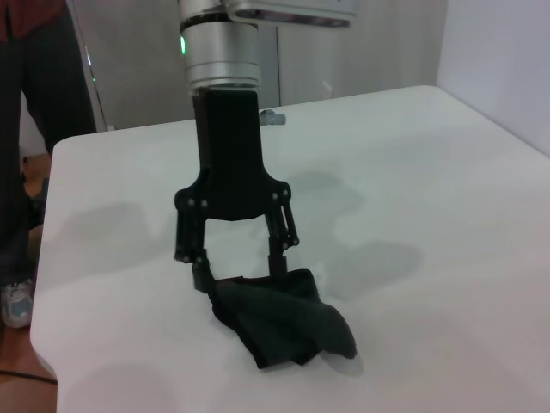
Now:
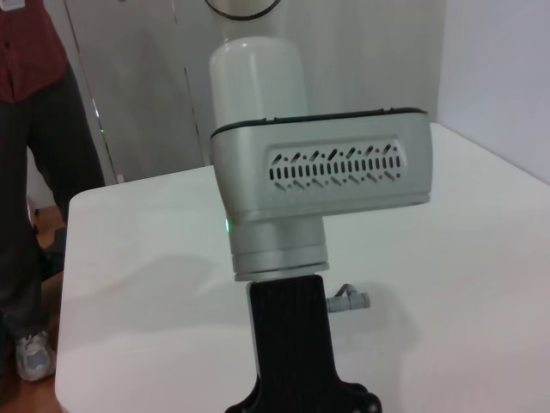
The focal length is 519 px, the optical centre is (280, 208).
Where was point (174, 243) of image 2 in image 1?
[158, 193]
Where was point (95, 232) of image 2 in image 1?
[78, 179]
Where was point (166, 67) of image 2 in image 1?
[161, 15]
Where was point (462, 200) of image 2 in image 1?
[456, 164]
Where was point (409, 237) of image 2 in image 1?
[399, 199]
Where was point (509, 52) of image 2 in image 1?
[515, 13]
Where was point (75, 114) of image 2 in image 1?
[64, 58]
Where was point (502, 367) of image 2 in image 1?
[482, 332]
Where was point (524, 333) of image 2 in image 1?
[508, 299]
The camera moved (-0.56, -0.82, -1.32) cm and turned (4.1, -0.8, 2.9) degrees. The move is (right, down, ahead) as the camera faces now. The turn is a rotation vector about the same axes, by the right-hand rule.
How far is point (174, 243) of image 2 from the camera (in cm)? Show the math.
In image 1: (158, 193)
Lens distortion: small
Without the rotation = (158, 193) rotated by (-4.1, 0.8, -2.9) degrees = (166, 236)
Disparity in x = 166 - 174 = -8 px, too small to triangulate
Estimated depth ~ 59.7 cm
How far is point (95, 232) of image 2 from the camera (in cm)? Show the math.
In image 1: (78, 179)
Lens distortion: small
Without the rotation = (78, 179) rotated by (-4.1, 0.8, -2.9) degrees = (86, 226)
Disparity in x = 86 - 95 = -9 px, too small to triangulate
Estimated depth ~ 62.9 cm
